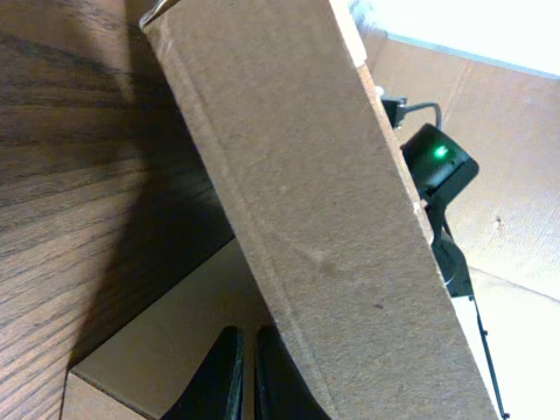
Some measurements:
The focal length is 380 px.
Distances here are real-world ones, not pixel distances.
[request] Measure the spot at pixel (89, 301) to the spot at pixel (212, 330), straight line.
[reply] 0.049m.
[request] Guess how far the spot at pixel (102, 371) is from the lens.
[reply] 0.115m.
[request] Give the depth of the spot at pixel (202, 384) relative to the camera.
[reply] 0.063m.
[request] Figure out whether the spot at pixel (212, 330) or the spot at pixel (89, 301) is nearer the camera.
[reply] The spot at pixel (89, 301).
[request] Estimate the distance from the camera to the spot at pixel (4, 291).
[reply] 0.082m.
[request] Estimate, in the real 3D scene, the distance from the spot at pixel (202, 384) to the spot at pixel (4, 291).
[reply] 0.056m.
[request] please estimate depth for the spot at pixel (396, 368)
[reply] 0.096m.
